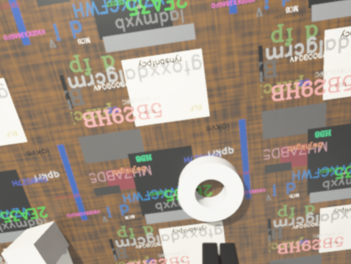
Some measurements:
The remaining forward travel before the fingers are even with the block is 8.2 cm.
Seen from the wrist camera, the block is offset from the fingertips by 16.8 cm left.
